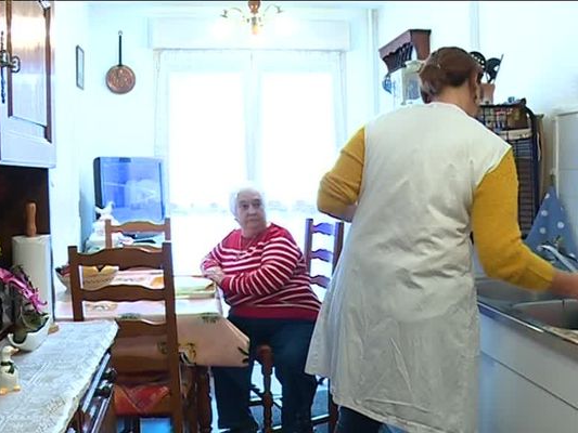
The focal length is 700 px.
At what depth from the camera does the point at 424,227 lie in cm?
176

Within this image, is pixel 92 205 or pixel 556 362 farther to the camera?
pixel 92 205

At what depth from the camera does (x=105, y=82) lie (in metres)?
4.92

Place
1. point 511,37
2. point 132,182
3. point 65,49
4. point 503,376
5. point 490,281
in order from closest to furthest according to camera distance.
point 503,376 < point 490,281 < point 511,37 < point 65,49 < point 132,182

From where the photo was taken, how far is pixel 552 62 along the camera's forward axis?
2.66 meters

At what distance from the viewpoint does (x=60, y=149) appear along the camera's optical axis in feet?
12.0

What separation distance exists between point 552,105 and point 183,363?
5.50 feet

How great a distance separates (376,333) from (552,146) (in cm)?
121

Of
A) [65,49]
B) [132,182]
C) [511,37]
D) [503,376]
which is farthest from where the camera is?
[132,182]

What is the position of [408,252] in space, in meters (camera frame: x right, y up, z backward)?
(0.30, -0.09, -1.78)

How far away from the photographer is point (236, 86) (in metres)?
5.09

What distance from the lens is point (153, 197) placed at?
185 inches

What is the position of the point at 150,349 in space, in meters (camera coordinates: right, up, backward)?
(-0.49, -0.47, -2.47)

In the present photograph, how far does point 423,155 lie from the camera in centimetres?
177

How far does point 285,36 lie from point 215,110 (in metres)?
0.75

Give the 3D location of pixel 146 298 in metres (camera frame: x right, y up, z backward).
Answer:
(-0.48, -0.28, -2.37)

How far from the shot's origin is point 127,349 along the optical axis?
247 cm

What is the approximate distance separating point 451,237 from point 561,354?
0.38 meters

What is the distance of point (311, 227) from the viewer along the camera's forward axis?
140 inches

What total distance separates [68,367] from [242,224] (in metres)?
1.55

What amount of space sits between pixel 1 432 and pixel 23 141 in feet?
2.34

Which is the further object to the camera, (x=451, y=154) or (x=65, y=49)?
(x=65, y=49)

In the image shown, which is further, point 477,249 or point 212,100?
point 212,100
